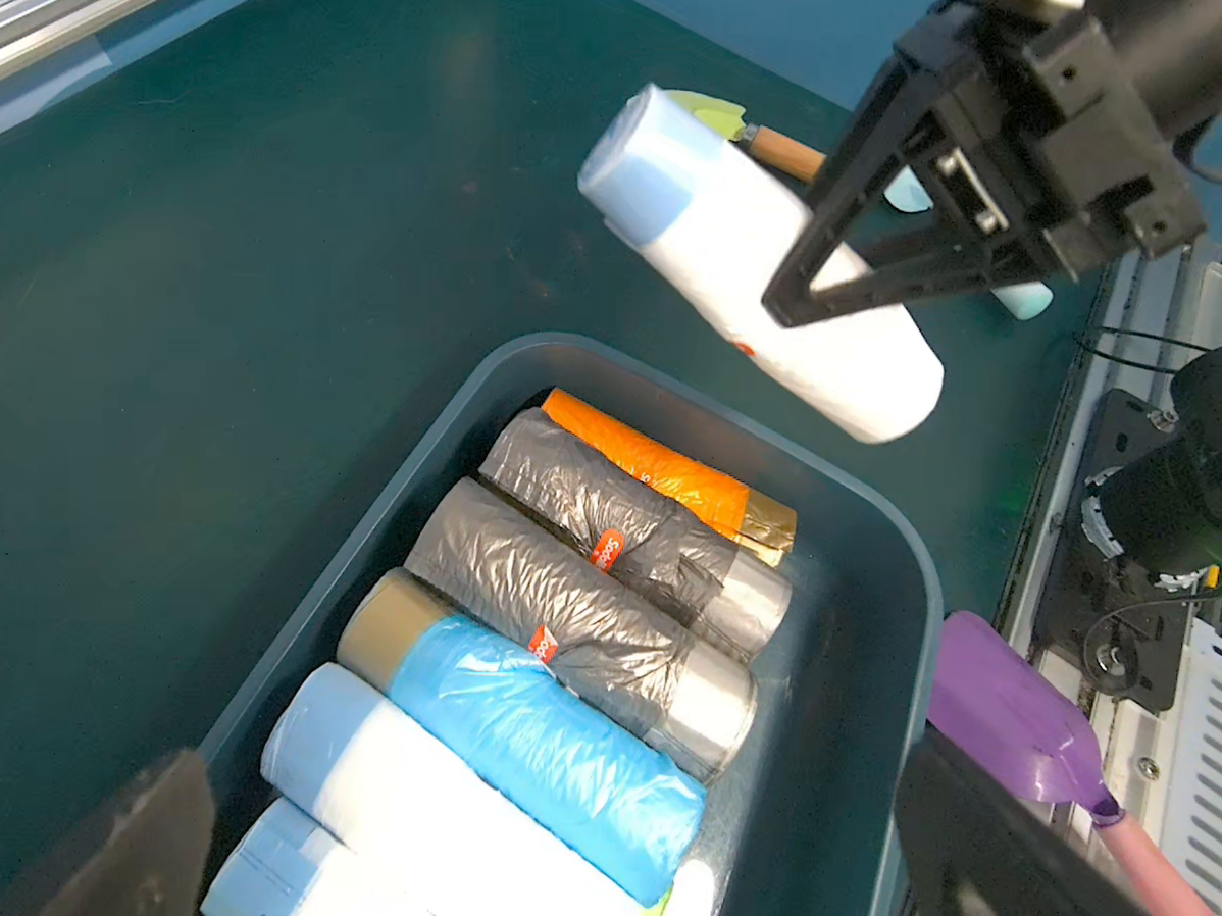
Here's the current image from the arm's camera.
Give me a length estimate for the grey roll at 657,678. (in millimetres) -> 148 mm
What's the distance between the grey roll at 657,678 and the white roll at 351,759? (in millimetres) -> 118 mm
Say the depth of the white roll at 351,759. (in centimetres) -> 25.2 cm
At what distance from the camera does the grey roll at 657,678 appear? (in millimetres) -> 271 mm
